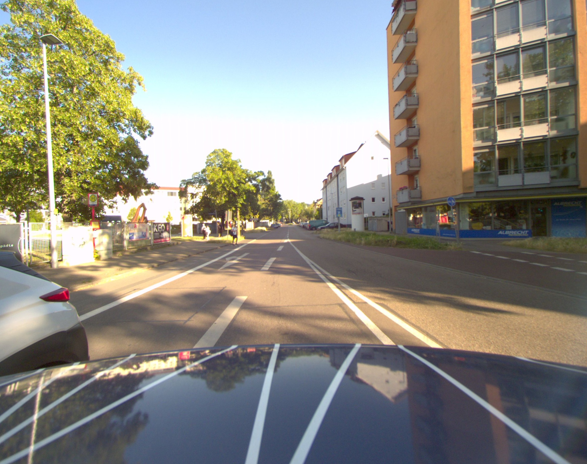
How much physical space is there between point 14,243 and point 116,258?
4.56 m

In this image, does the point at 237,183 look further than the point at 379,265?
Yes

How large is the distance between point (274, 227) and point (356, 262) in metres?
50.3

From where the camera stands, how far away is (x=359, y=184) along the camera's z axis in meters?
47.8

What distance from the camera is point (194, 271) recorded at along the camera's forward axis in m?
9.01

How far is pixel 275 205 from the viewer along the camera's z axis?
64.3m

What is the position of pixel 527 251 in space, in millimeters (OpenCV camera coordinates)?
(11115, 931, 12368)

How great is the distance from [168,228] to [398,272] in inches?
633

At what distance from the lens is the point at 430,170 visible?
20385mm

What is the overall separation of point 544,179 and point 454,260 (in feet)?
32.3

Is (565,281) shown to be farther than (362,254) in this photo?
No

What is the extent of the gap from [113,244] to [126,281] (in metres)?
5.98

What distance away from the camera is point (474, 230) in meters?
16.9

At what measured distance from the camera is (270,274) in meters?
8.13

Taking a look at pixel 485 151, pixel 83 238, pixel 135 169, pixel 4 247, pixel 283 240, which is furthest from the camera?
pixel 283 240

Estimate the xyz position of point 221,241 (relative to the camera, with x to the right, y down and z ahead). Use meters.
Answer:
(-6.54, 0.86, 21.08)

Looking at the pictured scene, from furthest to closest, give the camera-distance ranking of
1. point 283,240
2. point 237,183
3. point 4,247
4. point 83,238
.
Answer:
point 237,183 → point 283,240 → point 83,238 → point 4,247

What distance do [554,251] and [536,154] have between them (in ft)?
25.5

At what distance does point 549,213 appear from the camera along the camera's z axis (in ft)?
51.9

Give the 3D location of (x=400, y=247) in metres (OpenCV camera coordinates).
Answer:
(6.09, 0.85, 14.37)

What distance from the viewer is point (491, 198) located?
15.5m

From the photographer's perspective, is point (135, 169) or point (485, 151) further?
point (485, 151)

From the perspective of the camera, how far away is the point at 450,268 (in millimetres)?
8925
